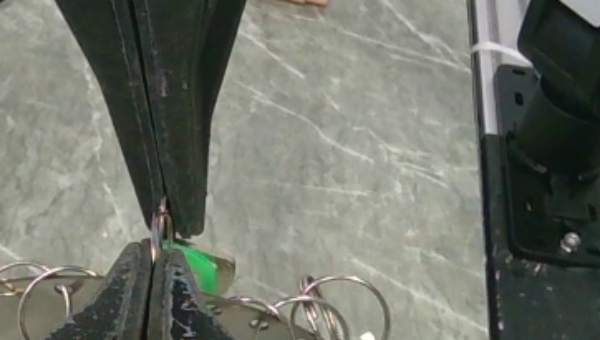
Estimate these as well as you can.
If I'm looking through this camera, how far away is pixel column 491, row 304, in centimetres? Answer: about 47.8 centimetres
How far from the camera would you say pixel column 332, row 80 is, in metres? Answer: about 0.608 metres
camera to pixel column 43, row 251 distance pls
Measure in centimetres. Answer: about 45.2 centimetres
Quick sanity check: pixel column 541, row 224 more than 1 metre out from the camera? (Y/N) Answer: N
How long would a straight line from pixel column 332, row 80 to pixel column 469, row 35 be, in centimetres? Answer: about 14.9 centimetres
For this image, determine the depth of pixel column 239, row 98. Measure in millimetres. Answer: about 578 millimetres
